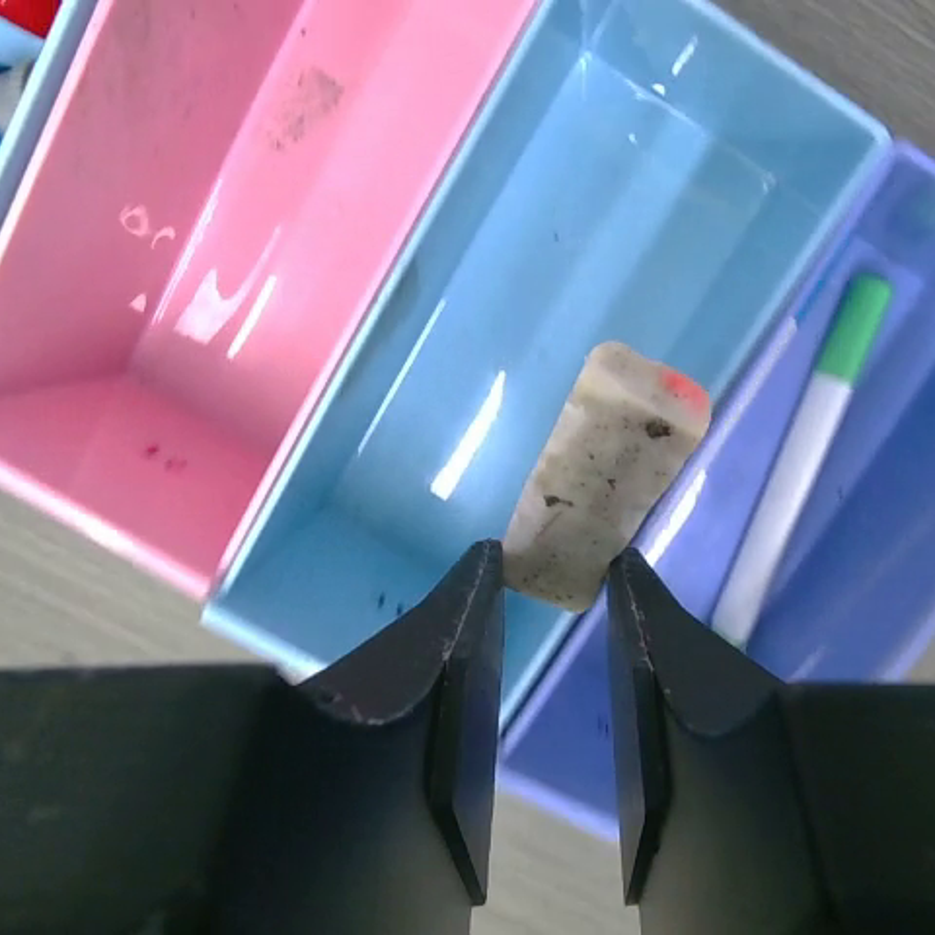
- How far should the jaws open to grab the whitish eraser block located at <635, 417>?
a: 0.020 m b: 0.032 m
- a: 0.020 m
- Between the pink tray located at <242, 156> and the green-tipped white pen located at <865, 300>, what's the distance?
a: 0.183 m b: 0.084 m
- a: 0.183 m
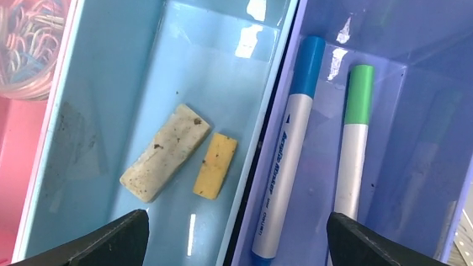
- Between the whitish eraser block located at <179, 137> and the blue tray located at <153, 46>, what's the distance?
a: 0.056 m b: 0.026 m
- a: 0.056 m
